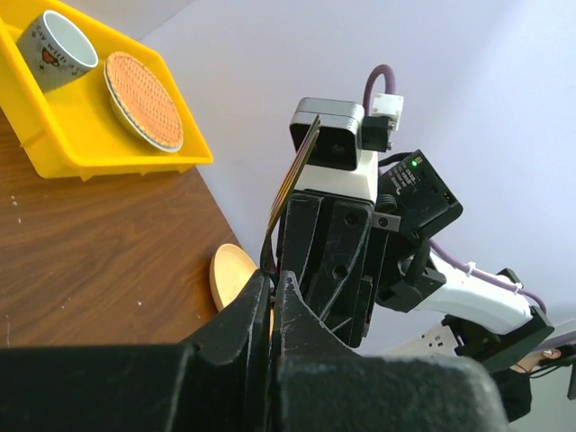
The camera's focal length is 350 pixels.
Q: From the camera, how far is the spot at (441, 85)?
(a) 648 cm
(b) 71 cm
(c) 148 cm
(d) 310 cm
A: (b) 71 cm
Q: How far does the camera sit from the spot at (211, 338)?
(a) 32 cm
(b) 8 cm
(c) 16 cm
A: (b) 8 cm
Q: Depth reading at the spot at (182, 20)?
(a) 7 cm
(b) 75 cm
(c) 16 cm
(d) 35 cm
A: (b) 75 cm
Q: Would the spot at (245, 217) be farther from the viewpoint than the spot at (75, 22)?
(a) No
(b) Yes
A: (b) Yes
